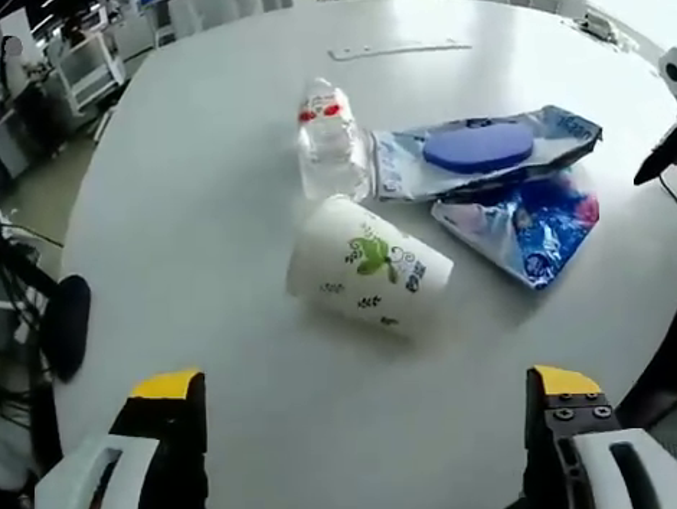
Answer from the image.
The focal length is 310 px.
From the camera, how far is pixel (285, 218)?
About 25.8 cm
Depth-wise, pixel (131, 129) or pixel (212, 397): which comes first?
Pixel (212, 397)
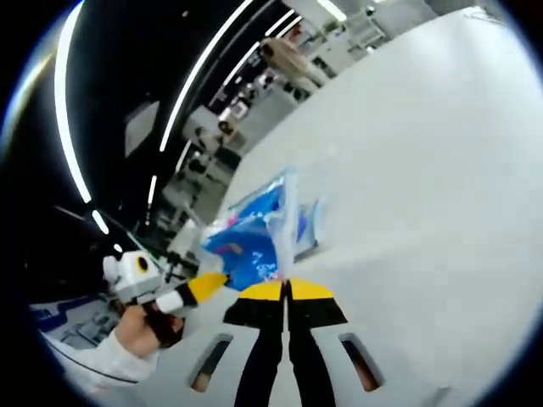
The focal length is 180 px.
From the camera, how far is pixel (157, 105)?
About 253.6 cm
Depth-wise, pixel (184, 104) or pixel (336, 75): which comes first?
Pixel (336, 75)
